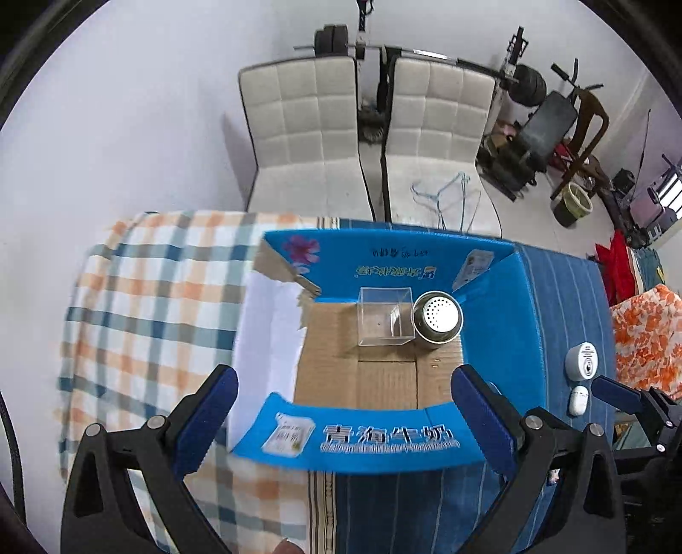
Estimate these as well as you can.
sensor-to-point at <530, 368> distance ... 25.8 cm
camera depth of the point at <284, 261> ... 35.3 cm
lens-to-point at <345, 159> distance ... 99.6 cm
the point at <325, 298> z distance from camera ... 41.5 cm
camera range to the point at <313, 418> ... 31.4 cm
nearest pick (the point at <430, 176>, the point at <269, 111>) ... the point at <269, 111>
